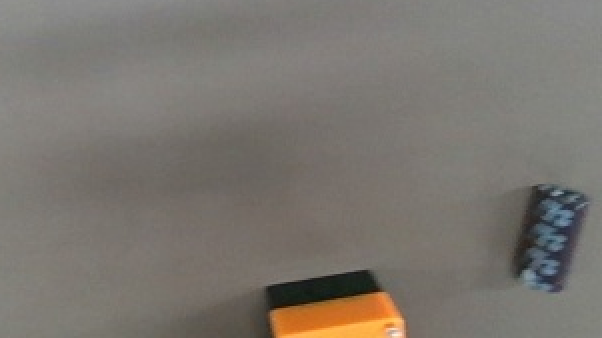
* **the small dark cylinder actual length:** 7 cm
* **the small dark cylinder camera range:** 48 cm
* **gripper opening for the small dark cylinder:** 3 cm
